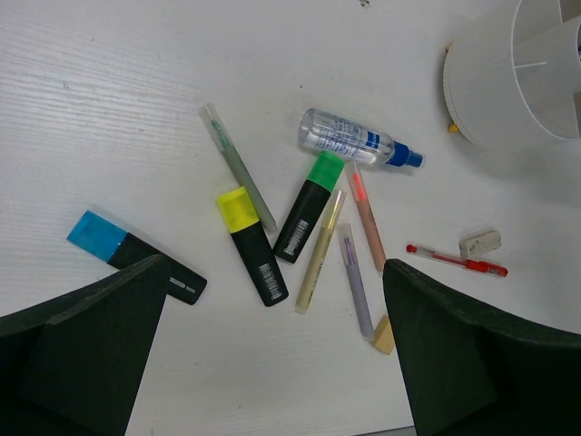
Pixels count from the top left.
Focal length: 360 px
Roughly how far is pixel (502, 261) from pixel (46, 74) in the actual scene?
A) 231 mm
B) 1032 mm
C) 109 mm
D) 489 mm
D

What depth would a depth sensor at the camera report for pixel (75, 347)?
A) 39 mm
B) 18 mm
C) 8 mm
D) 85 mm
D

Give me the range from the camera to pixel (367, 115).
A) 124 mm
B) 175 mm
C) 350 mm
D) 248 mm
C

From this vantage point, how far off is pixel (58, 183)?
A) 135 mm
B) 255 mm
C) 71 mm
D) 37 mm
B

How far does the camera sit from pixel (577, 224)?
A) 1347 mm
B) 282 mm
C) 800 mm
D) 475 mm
D

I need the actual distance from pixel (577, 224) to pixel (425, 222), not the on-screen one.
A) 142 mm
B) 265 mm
B

